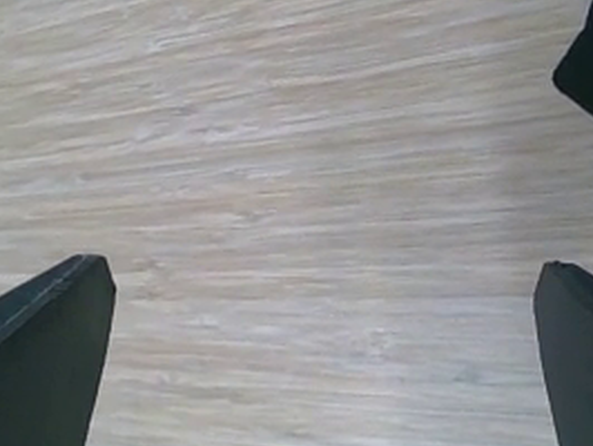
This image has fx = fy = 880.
Q: Let me know the depth of the surface at (504, 382).
A: 11.0 inches
Q: Kindly provide the distance between the surface at (186, 253) and the surface at (562, 68).
A: 6.5 inches
Q: depth from camera for the surface at (562, 68)
A: 10.3 inches
Q: What is the distance between the camera and the surface at (186, 253)?
A: 13.9 inches
